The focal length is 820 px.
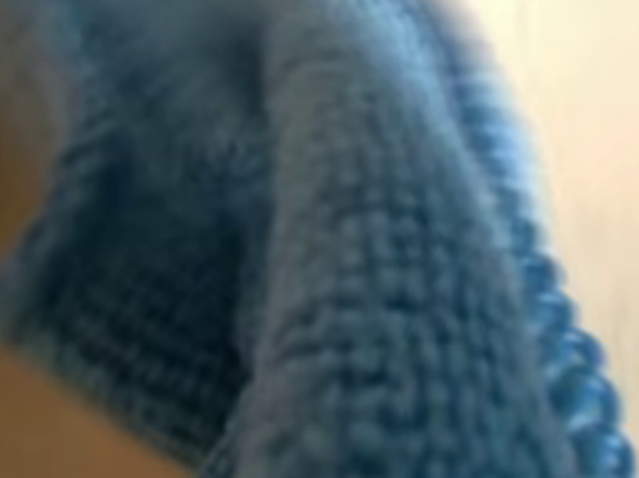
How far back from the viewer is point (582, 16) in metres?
0.448

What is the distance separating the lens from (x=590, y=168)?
53.0cm

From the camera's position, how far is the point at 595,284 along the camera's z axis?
2.012ft

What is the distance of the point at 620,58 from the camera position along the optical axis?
46.3cm

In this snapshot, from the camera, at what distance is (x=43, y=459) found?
0.369 metres

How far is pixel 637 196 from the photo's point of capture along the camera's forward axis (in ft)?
1.766

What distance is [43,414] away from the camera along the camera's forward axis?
1.228ft

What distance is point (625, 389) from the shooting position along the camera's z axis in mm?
714
